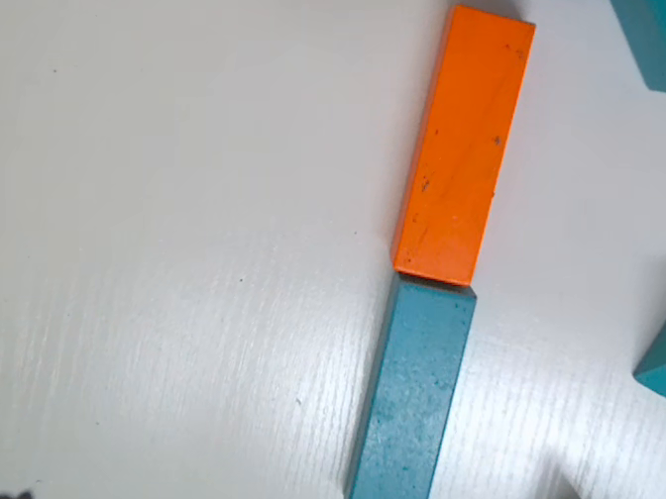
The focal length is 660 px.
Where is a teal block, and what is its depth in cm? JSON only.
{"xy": [427, 326], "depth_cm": 23.8}
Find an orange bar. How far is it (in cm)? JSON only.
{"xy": [487, 42], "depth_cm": 22.5}
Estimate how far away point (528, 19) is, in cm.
23.8
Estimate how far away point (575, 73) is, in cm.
24.2
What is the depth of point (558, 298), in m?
0.253
